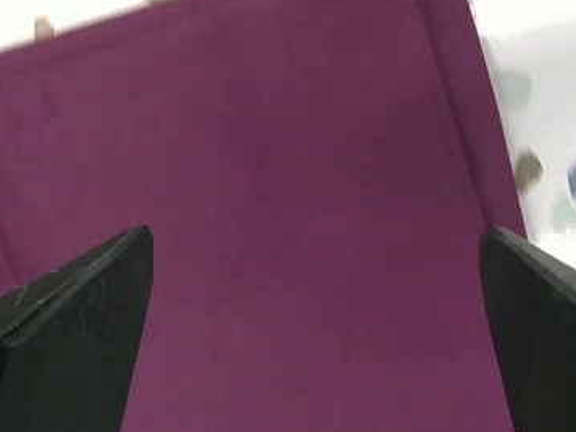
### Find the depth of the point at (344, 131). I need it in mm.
225 millimeters or so.

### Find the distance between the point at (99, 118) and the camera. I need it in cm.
24 centimeters from the camera.

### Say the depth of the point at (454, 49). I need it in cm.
I'd estimate 21 centimeters.

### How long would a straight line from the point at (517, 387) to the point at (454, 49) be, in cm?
approx 13 centimeters

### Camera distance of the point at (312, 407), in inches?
I'd estimate 10 inches.

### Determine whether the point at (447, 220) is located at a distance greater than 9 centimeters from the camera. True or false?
True

